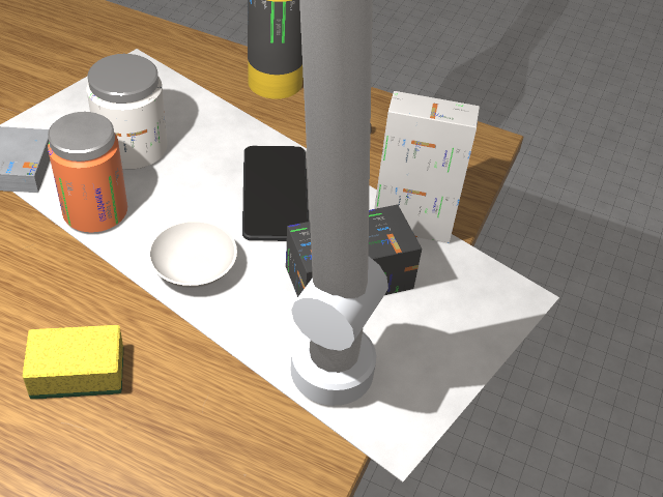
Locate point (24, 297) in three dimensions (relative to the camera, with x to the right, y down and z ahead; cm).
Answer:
(-32.9, 5.3, 94.2)

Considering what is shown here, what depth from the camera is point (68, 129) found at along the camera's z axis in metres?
0.941

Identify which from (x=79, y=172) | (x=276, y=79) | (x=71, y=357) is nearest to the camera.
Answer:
(x=71, y=357)

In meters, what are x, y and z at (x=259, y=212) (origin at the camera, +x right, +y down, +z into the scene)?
(-0.085, -0.042, 1.039)

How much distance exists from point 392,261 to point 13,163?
46.6 centimetres

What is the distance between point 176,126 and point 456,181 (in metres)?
0.393

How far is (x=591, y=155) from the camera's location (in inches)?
88.98

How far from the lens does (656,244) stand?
2.057 metres

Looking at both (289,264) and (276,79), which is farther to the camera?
(276,79)

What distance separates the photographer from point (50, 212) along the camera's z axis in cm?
102.7

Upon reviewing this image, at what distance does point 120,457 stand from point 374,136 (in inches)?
21.47

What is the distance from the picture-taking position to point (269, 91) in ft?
3.917

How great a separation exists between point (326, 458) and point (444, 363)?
16.7 cm

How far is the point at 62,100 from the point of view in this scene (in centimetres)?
116.8

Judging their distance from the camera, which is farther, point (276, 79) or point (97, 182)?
point (276, 79)

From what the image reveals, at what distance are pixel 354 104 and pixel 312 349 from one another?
0.299 metres

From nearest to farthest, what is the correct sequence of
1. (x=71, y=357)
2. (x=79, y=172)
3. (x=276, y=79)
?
(x=71, y=357)
(x=79, y=172)
(x=276, y=79)

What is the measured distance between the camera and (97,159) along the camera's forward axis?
0.936m

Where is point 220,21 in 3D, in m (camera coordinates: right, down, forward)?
(-0.324, -0.661, 2.565)

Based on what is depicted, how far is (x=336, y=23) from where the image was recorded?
58.8 centimetres

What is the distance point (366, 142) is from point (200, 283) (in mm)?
333

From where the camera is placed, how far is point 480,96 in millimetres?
2399
